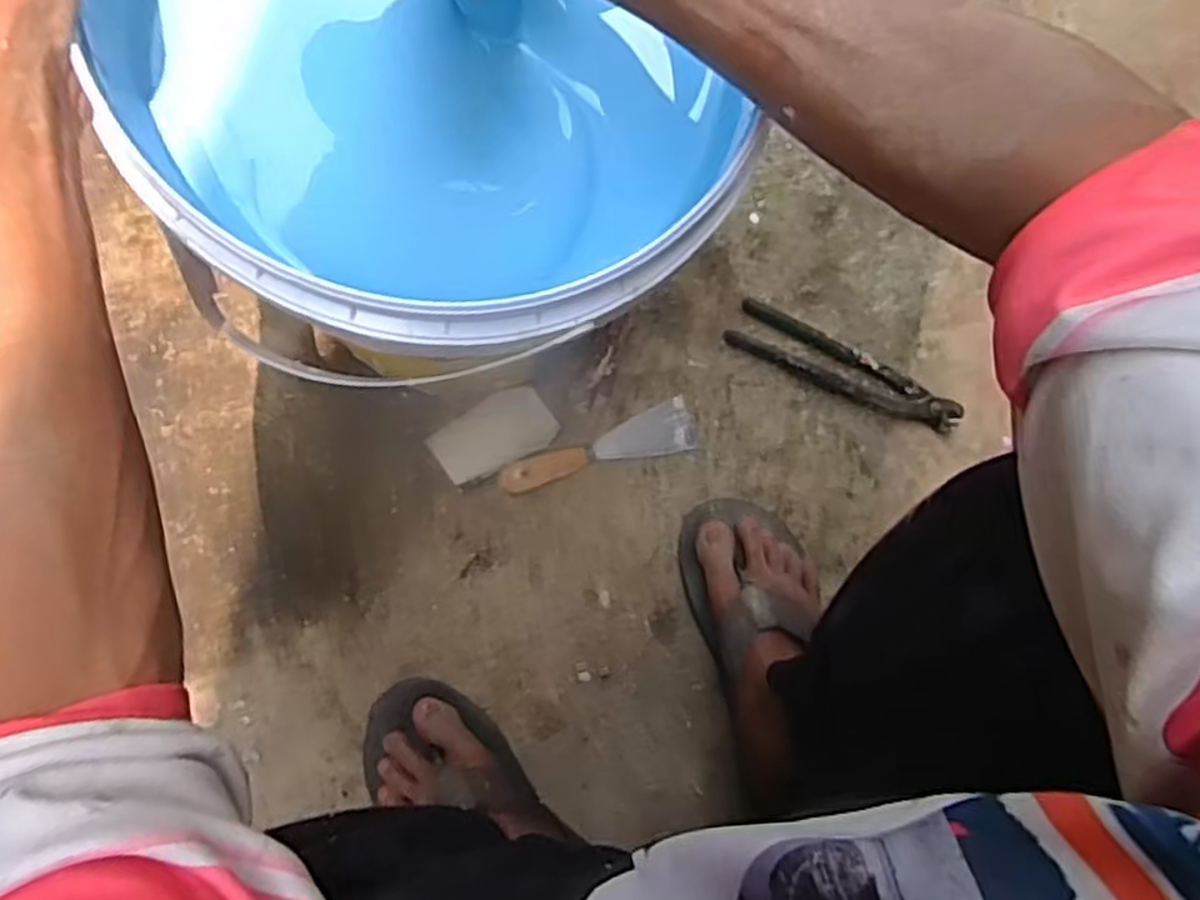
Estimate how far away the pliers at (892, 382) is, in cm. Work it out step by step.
Opposite edges: (742, 310), (963, 417)
Physical span across the view ≈ 22.1 cm
Span in pixels = √((963 − 742)² + (417 − 310)²) = 246 px
Focal length ≈ 820 px
Depth = focal length × physical span / span in pixels = 820 × 22.1 / 246 = 73.7 cm
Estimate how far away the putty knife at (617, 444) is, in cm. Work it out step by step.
Opposite edges: (507, 493), (693, 416)
Physical span across the view ≈ 17.0 cm
Span in pixels = √((693 − 507)² + (493 − 416)²) = 201 px
Depth = focal length × physical span / span in pixels = 820 × 17.0 / 201 = 69.4 cm
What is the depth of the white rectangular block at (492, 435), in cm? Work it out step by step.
Opposite edges: (444, 471), (545, 404)
Physical span across the view ≈ 10.3 cm
Span in pixels = √((545 − 444)² + (471 − 404)²) = 121 px
Depth = focal length × physical span / span in pixels = 820 × 10.3 / 121 = 69.8 cm
